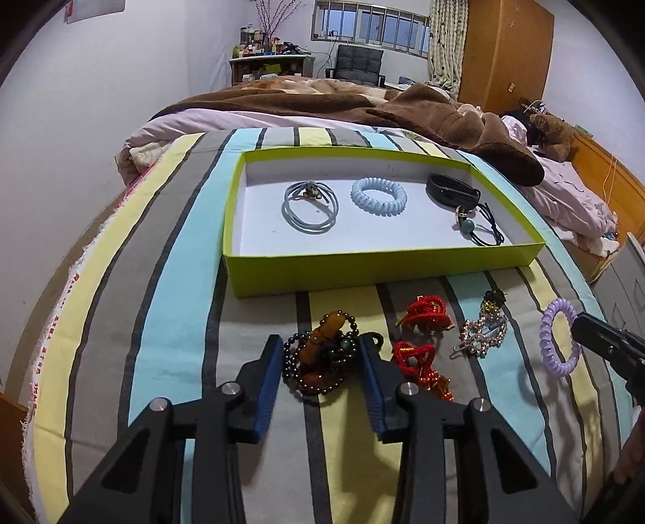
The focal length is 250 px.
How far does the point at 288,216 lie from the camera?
7.63 inches

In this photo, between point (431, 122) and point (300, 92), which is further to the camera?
point (300, 92)

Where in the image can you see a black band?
[454, 188]

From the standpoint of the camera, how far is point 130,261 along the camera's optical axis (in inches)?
5.99

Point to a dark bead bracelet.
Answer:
[323, 355]

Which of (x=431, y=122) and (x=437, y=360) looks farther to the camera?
(x=431, y=122)

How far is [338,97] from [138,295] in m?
0.77

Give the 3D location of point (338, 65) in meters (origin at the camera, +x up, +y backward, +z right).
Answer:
(2.075, -1.752, 0.190)

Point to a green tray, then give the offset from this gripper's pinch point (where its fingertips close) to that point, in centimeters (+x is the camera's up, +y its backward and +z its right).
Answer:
[363, 268], offset (4.0, -0.9, 2.6)

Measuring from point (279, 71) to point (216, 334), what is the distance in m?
2.64

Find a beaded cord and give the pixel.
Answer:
(472, 224)

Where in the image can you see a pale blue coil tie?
(378, 192)

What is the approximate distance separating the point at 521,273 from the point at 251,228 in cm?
24.8

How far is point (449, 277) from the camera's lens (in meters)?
0.17

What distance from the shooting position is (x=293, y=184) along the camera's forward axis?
22.8 cm

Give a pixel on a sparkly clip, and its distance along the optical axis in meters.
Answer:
[482, 337], 0.134 meters

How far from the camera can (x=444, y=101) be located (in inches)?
23.33

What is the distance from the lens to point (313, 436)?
9.8cm

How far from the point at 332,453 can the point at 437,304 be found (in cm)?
9.4

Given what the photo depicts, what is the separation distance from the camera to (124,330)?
11.7cm

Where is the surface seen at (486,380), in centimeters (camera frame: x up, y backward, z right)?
(-6.3, -11.6, 10.3)

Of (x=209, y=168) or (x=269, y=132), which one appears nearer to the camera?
(x=209, y=168)

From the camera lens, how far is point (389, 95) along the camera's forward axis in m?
0.72
